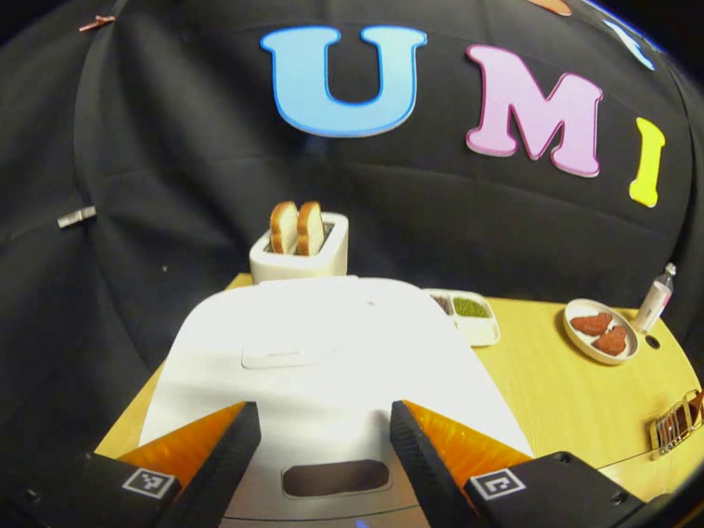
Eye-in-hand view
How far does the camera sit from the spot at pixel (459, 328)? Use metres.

Maybe 0.482 m.

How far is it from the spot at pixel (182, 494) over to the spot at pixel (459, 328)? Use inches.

It comes to 19.4 in.

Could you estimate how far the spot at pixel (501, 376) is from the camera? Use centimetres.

Somewhere near 39.1 cm.

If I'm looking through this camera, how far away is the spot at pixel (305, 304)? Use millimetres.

277 mm from the camera.

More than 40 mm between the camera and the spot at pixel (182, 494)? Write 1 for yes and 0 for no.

1

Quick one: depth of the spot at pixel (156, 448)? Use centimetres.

About 7.8 cm from the camera.

